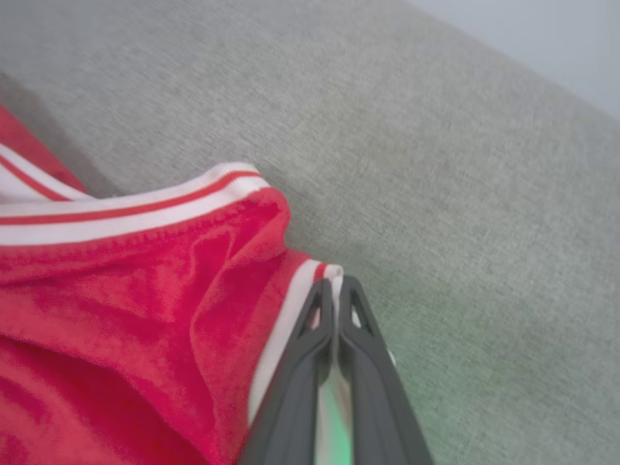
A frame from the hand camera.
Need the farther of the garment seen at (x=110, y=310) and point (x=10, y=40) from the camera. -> Point (x=10, y=40)
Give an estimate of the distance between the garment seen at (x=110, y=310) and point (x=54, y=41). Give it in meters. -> 0.176 meters
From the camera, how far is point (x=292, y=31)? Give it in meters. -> 0.194 meters
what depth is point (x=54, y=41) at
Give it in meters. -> 0.189 meters
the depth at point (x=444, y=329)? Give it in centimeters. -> 14.1 centimeters
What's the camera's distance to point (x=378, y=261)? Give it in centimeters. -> 14.9 centimeters
